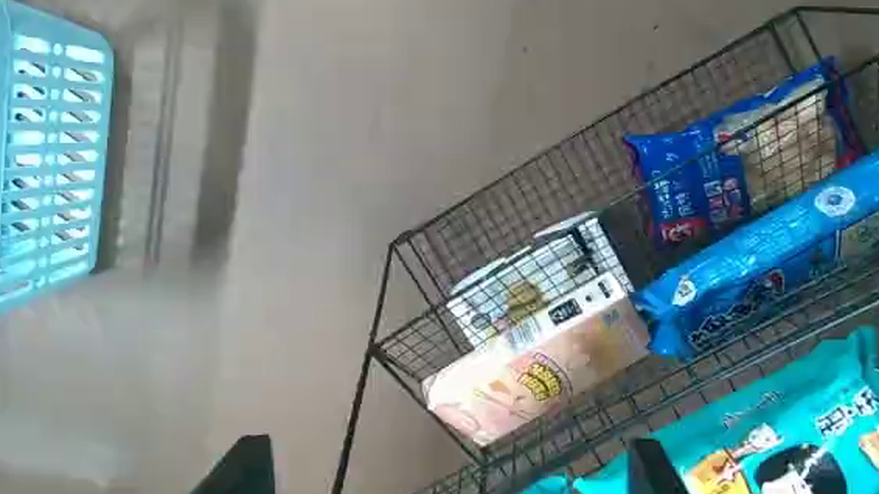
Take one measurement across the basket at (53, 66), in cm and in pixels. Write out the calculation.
Physical span ≈ 24.8 cm
Edge pixels: (51, 16), (51, 289)
Span in pixels = 289 − 16 = 273 px
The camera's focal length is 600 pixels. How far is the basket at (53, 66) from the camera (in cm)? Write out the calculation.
Depth = focal length × physical span / span in pixels = 600 × 24.8 / 273 = 54.5 cm
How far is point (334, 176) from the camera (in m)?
0.599
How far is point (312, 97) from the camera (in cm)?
58.8
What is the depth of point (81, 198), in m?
0.585
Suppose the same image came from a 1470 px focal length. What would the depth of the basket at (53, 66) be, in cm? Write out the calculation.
Depth = focal length × physical span / span in pixels = 1470 × 24.8 / 273 = 133.5 cm
